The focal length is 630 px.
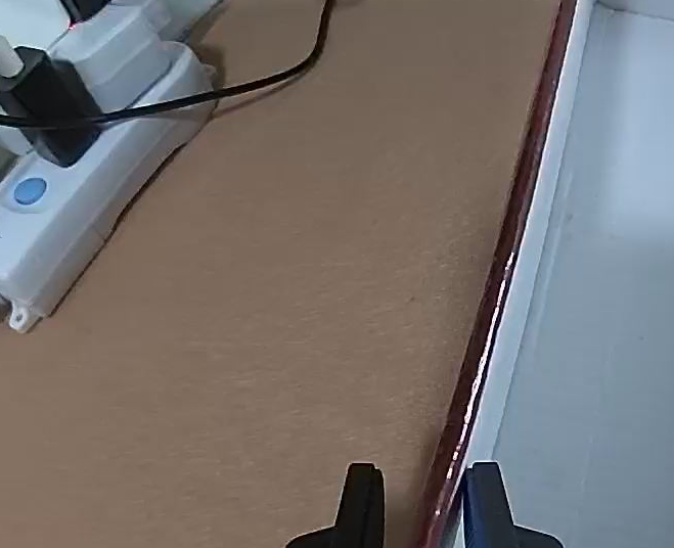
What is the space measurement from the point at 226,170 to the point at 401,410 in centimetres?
11.8

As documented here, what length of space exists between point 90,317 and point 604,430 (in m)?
0.174

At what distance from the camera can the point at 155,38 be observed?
22.6 centimetres

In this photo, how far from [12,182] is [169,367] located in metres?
0.107

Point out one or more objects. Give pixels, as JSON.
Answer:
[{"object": "box", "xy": [544, 215]}]

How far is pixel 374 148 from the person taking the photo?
0.225 m

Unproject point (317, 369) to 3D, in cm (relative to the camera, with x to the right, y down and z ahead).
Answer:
(-0.6, 2.8, 18.4)

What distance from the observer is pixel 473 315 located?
7.17 inches

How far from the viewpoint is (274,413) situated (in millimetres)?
179

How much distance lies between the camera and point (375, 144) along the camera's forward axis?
0.227 metres

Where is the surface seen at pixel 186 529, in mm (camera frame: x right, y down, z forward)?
(-45, 72, 166)

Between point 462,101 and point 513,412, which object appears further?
point 462,101

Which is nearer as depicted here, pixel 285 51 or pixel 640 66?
pixel 640 66

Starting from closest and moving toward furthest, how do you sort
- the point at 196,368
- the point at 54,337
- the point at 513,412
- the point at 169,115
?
the point at 513,412 → the point at 196,368 → the point at 54,337 → the point at 169,115

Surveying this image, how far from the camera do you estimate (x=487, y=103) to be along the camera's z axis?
0.745 ft

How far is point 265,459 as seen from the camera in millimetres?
172

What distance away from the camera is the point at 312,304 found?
196 millimetres

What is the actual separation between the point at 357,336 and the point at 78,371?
99mm
